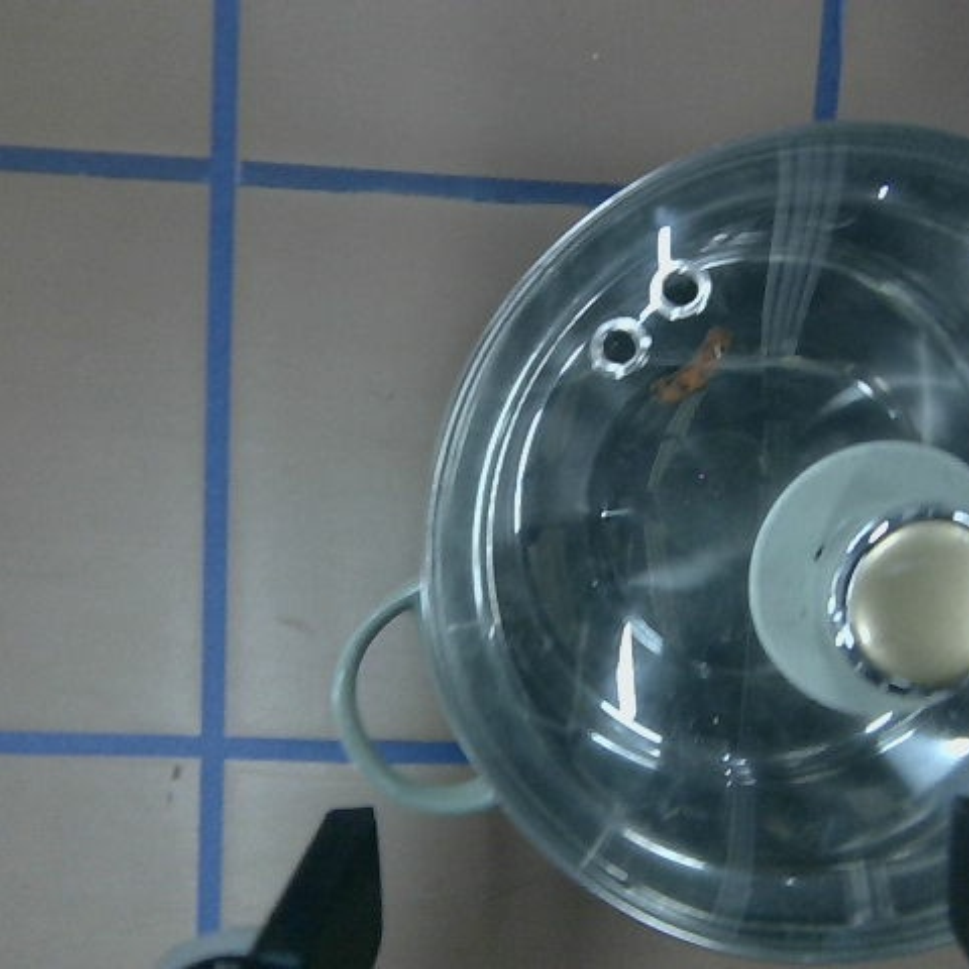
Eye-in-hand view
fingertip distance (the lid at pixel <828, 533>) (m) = 0.098
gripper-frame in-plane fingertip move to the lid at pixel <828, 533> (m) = right: 0.048, up: 0.038
